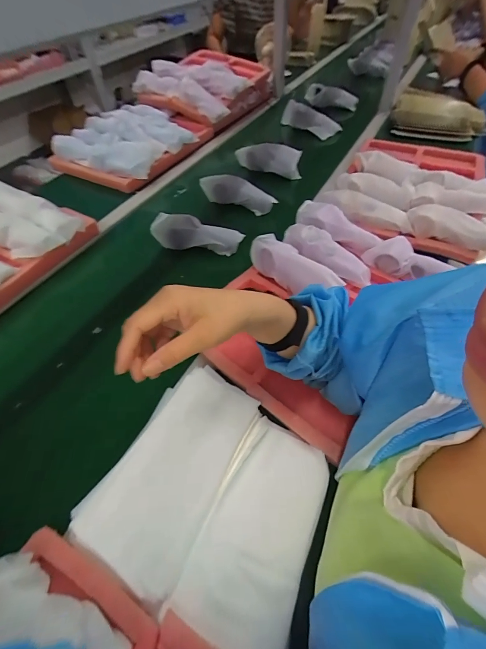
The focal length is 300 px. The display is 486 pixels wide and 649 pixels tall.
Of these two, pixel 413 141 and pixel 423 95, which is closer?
pixel 413 141

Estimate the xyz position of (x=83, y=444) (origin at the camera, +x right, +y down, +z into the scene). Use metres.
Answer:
(-0.232, 0.175, 0.433)

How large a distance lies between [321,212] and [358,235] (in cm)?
8.9

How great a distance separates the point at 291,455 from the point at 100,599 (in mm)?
250

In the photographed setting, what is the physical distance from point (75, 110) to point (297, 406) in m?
2.588

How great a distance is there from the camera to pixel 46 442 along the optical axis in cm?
42.3

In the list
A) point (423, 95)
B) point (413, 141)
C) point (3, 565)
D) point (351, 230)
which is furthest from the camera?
point (423, 95)

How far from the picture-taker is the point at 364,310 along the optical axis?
346 mm

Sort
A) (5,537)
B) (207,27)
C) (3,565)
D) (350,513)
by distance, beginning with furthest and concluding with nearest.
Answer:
(207,27) → (5,537) → (3,565) → (350,513)

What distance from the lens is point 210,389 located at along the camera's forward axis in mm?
431

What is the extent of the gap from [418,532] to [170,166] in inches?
39.15

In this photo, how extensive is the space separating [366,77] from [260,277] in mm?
1444

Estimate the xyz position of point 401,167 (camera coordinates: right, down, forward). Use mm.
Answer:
(400, -397, 749)

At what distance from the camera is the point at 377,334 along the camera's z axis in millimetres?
300

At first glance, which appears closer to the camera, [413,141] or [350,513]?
[350,513]

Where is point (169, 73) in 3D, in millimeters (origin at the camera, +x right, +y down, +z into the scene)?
(-246, -843, 999)

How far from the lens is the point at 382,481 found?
0.253 meters

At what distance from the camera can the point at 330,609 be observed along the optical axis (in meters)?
0.211

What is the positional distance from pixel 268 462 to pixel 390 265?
16.02 inches

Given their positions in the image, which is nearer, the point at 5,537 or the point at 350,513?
the point at 350,513

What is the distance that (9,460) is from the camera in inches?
15.85

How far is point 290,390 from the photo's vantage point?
43.9 cm

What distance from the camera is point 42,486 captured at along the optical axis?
39.8 centimetres
